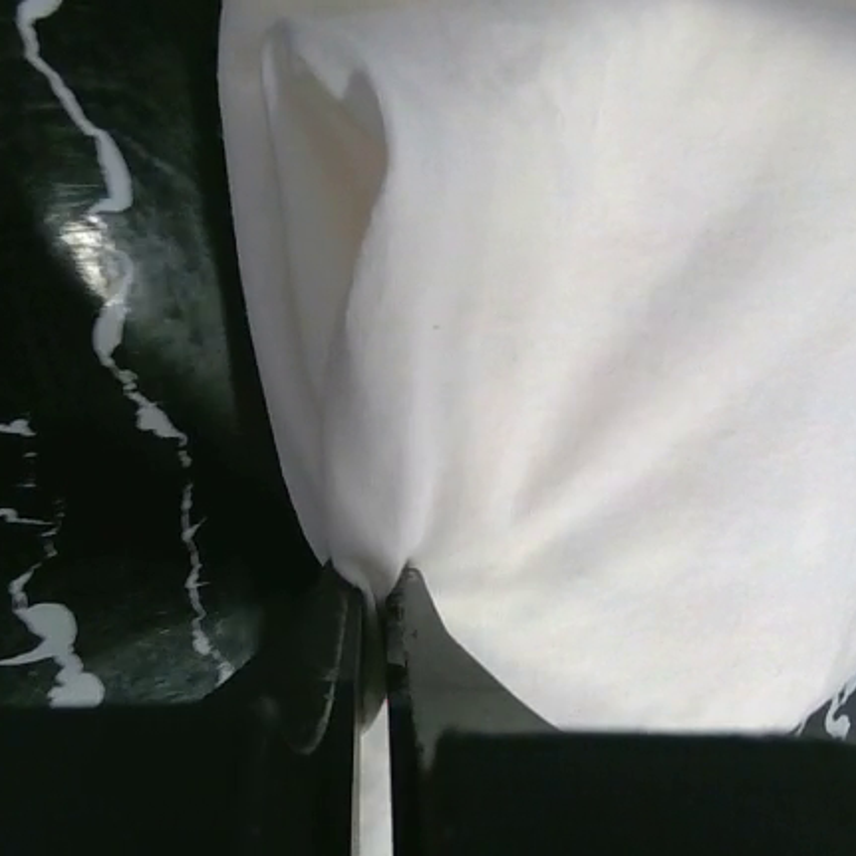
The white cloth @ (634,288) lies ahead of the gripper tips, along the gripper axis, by 1.8 inches.
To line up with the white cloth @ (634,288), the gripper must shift right.
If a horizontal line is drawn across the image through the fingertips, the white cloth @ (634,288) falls above it.
